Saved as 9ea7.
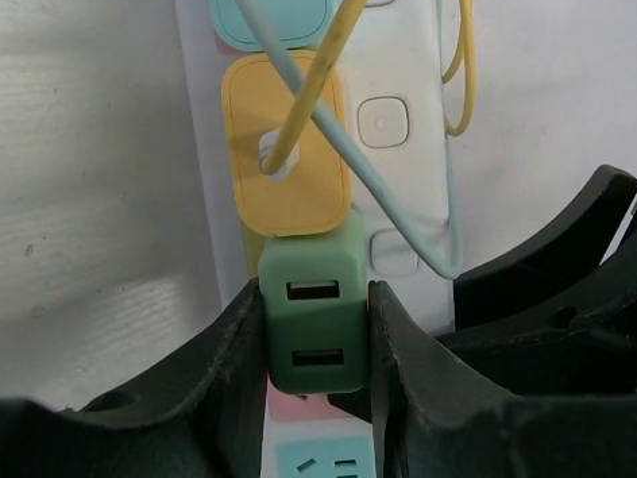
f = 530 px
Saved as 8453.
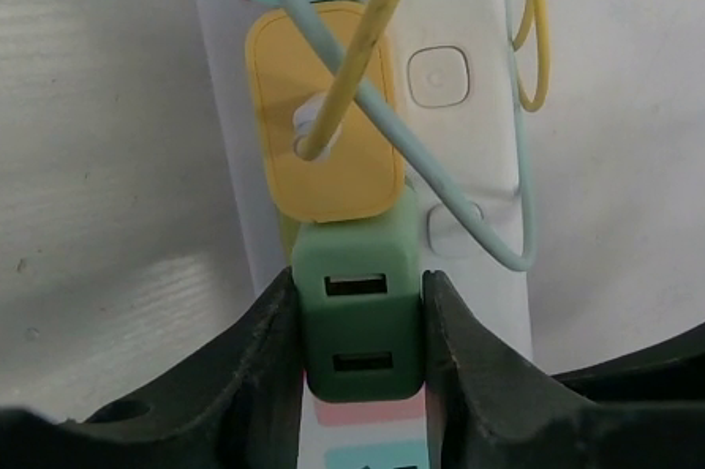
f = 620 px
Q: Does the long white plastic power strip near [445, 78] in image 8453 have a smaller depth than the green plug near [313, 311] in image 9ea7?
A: no
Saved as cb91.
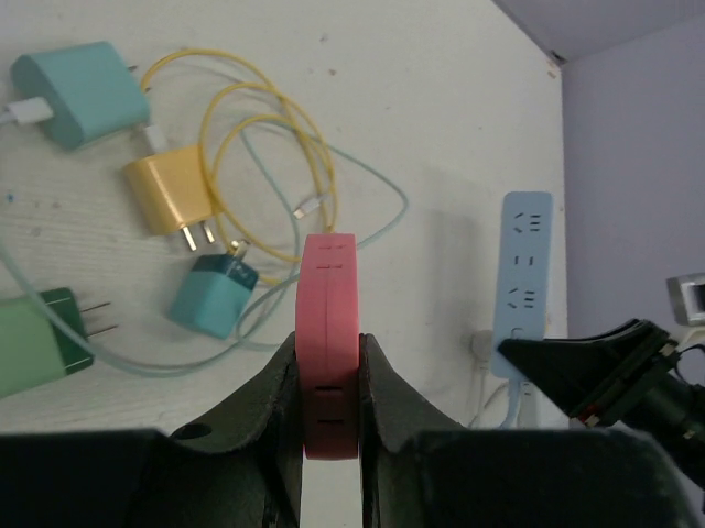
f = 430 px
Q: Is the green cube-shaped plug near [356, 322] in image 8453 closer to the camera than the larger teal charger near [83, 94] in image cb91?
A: yes
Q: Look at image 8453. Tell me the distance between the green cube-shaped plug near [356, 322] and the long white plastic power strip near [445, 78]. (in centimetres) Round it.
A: 7 cm
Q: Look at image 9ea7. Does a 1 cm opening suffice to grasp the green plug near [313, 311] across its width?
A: no
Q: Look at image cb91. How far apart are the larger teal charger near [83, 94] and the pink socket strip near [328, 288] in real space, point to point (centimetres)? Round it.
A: 17 cm
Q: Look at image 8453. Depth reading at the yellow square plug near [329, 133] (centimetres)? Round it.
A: 11 cm
